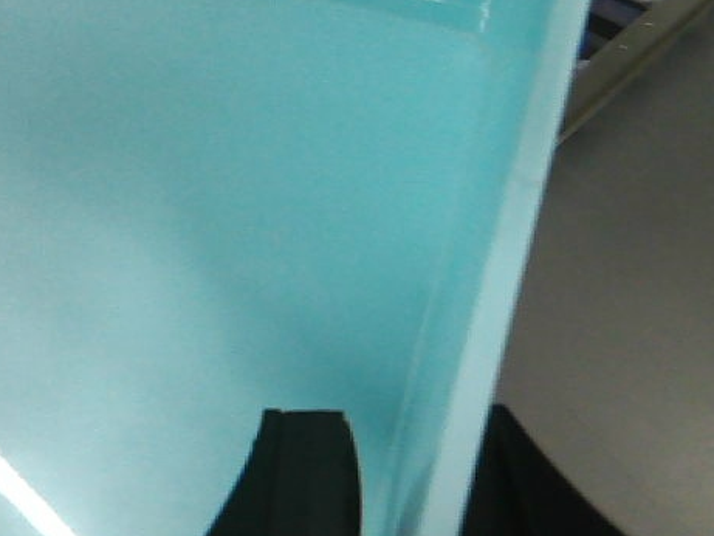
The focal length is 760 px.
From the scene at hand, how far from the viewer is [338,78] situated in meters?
0.19

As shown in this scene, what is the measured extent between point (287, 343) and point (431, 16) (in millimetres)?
90

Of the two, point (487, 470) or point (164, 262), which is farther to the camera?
point (164, 262)

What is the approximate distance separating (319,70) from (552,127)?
100 mm

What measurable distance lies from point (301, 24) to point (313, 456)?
13.2 centimetres

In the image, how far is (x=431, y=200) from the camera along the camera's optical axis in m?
0.19

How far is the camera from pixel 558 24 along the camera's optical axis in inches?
4.37

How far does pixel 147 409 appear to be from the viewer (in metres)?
0.19

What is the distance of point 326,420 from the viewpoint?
0.10 metres

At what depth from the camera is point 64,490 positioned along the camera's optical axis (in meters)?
0.18

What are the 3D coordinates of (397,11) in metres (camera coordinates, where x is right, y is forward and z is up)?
(0.010, 0.195, 0.065)

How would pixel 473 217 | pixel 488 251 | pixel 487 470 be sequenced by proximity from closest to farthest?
pixel 487 470
pixel 488 251
pixel 473 217

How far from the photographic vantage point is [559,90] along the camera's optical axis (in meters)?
0.11

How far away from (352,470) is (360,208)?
10.5cm

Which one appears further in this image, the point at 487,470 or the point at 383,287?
the point at 383,287

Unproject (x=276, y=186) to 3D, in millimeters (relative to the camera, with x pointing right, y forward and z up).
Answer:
(-20, 194, 21)

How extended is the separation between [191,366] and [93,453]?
3.0 cm

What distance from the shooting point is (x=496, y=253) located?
0.11m

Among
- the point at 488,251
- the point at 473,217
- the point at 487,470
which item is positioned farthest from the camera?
the point at 473,217

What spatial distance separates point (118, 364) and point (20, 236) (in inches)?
1.57

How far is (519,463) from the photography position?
9.1 centimetres

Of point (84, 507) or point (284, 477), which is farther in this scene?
point (84, 507)

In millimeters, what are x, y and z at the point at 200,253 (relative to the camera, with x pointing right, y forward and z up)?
(-39, 194, 4)
